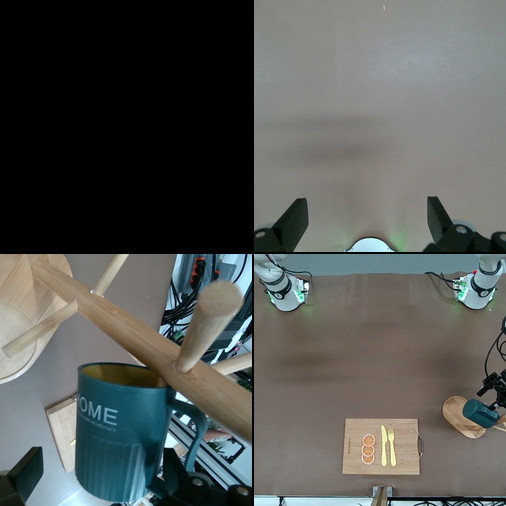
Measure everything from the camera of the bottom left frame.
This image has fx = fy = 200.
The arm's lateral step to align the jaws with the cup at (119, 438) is 1.3 centimeters right.
